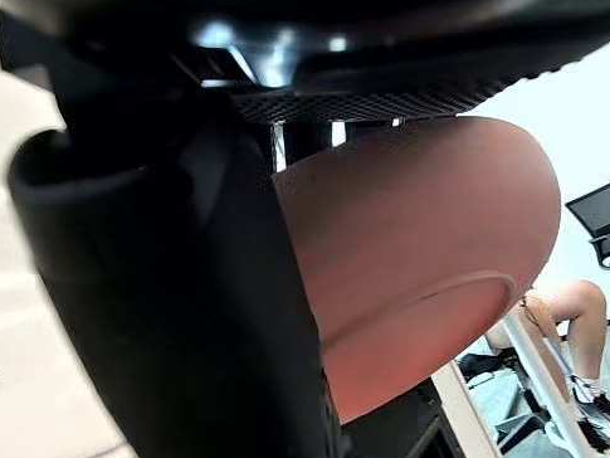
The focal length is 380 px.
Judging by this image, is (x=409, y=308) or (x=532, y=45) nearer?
(x=532, y=45)

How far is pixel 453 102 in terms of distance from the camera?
76 mm

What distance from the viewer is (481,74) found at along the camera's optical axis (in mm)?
60

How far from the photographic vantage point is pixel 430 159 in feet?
0.30

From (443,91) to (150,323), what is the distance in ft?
0.20

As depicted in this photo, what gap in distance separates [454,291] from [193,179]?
8.1 cm

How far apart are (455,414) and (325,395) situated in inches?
25.52

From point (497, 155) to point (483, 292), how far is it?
0.04 metres

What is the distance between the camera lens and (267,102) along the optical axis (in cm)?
7.2

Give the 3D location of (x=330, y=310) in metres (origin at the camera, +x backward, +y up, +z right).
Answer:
(-0.089, -0.019, 0.006)

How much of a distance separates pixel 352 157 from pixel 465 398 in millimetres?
712

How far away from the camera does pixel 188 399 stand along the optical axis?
5.9 cm

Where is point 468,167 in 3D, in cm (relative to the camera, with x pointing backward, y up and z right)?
(-9.4, 1.6, 4.2)

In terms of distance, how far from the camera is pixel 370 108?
0.08 meters

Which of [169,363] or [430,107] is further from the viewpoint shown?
[430,107]

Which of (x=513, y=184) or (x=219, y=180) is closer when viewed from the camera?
(x=219, y=180)

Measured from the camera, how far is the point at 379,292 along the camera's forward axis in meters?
0.09

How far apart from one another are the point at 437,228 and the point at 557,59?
47 millimetres

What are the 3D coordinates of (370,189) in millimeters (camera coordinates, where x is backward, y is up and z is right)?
(-88, 9, 15)

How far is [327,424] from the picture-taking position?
79mm

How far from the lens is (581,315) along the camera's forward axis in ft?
4.56
